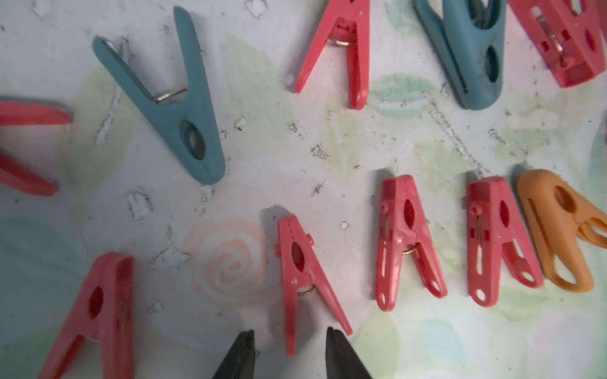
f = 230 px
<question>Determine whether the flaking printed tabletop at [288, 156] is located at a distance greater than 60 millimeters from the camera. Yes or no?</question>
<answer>yes</answer>
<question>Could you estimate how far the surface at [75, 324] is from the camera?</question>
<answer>about 74 millimeters</answer>
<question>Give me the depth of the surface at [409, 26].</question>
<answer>about 110 millimeters</answer>
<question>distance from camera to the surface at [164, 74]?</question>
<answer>about 90 millimeters</answer>
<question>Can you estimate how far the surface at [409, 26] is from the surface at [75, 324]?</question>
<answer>about 176 millimeters</answer>
